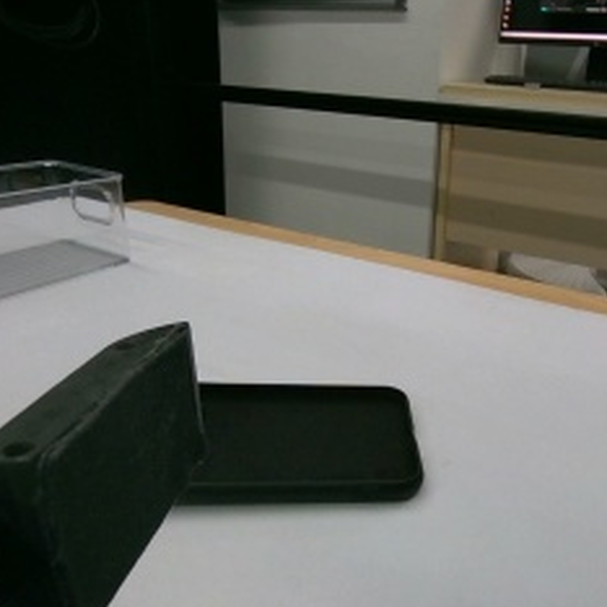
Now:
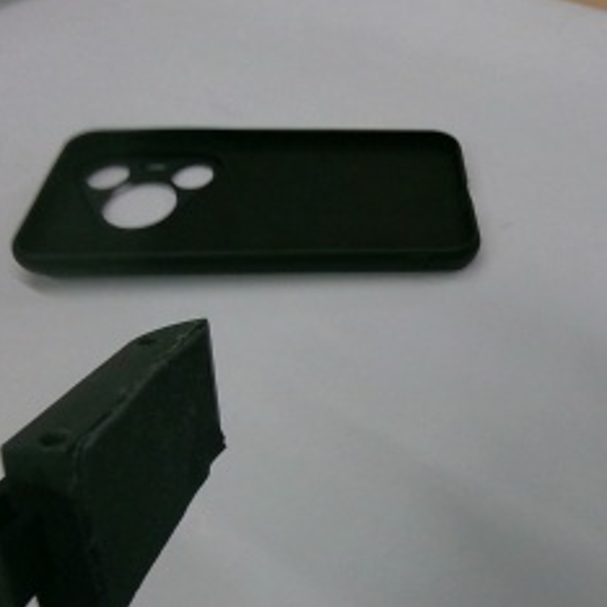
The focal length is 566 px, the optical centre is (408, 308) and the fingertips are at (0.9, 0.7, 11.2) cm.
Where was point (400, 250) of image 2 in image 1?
[353, 482]
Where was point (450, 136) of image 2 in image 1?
[398, 390]
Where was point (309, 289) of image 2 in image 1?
[273, 518]
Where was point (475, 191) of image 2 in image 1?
[420, 436]
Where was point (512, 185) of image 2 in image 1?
[452, 430]
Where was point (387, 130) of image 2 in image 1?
[346, 386]
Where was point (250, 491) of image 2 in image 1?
out of view
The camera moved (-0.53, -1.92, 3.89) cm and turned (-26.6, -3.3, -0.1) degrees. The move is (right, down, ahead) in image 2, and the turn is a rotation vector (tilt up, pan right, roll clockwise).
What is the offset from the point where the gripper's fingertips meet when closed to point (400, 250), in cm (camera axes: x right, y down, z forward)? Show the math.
In image 1: (353, 482)
Lens distortion: small
Corrected for the turn = (353, 482) rotated by (26.6, 3.3, 0.1) degrees = (387, 213)
Disparity in y = 213 - 250 = -37 px
Pixels from centre = 213 - 308 = -95 px
Depth = (focal length * move down - pixels from centre * move ahead) / disparity = (566 * (-1.92) - (-95) * 3.89) / (-37) = (-1086.72 - (-369.55)) / (-37) = -717.17 / (-37) = 19.4 cm
Right of the camera = (x - centre x) * depth / focal length = (400 - 408) * 19.4 / 566 = -0.3 cm
Down from the camera = (y - centre y) * depth / focal length = (250 - 308) * 19.4 / 566 = -2.0 cm
Offset = (right, down, depth) - fingertips = (-0.3, -2.0, 19.4) - (0.9, 0.7, 11.2) = (-1.2, -2.7, 8.2) cm
Between the fingers? no
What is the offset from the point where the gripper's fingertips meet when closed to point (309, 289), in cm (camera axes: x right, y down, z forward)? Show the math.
In image 1: (273, 518)
Lens distortion: small
Corrected for the turn = (273, 518) rotated by (26.6, 3.3, 0.1) degrees = (314, 245)
Disparity in y = 245 - 289 = -44 px
Pixels from centre = 245 - 308 = -63 px
Depth = (focal length * move down - pixels from centre * move ahead) / disparity = (566 * (-1.92) - (-63) * 3.89) / (-44) = (-1086.72 - (-245.07)) / (-44) = -841.65 / (-44) = 19.1 cm
Right of the camera = (x - centre x) * depth / focal length = (309 - 408) * 19.1 / 566 = -3.3 cm
Down from the camera = (y - centre y) * depth / focal length = (289 - 308) * 19.1 / 566 = -0.6 cm
Offset = (right, down, depth) - fingertips = (-3.3, -0.6, 19.1) - (0.9, 0.7, 11.2) = (-4.2, -1.3, 7.9) cm
Between the fingers? no
